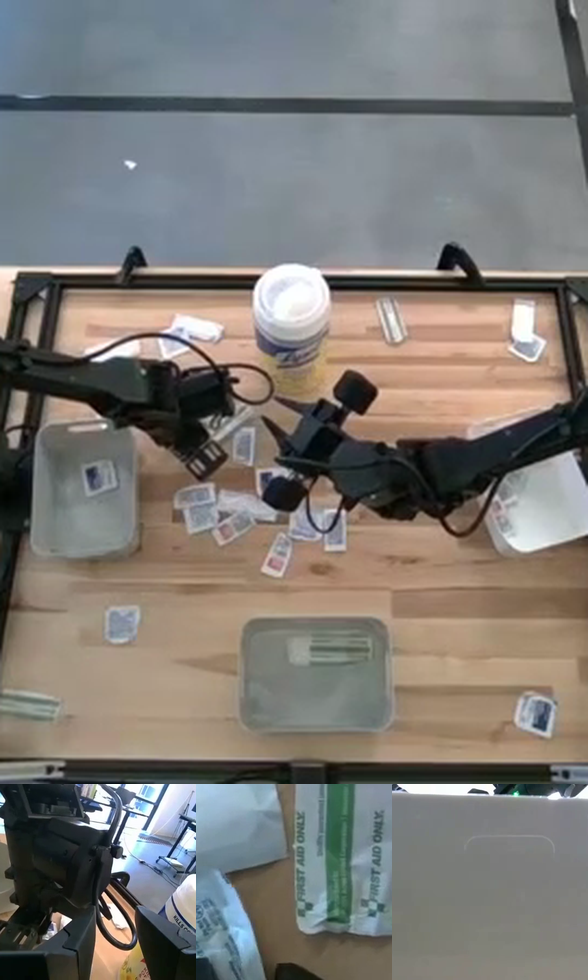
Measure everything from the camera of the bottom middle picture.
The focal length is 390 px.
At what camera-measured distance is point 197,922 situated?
0.102 m

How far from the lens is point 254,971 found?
104 millimetres

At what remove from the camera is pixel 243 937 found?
10.3 cm

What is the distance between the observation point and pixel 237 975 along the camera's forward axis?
0.341ft

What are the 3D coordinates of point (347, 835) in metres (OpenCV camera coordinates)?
(0.013, -0.012, 0.106)

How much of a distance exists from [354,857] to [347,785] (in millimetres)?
18

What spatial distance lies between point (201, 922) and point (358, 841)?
46 millimetres

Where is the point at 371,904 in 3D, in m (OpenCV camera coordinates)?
(0.020, 0.006, 0.108)

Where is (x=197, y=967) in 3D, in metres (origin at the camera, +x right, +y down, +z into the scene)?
(-0.024, 0.021, 0.093)

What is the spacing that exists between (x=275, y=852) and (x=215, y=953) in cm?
3.2

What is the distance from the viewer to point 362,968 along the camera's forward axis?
0.359ft

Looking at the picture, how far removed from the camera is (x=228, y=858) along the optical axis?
10.2 cm

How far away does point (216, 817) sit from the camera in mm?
101

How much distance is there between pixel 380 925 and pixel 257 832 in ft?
0.136

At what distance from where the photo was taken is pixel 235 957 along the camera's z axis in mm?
104

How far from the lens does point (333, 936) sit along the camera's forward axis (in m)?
0.108

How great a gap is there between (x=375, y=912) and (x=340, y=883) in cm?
1.2

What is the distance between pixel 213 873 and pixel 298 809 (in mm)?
28
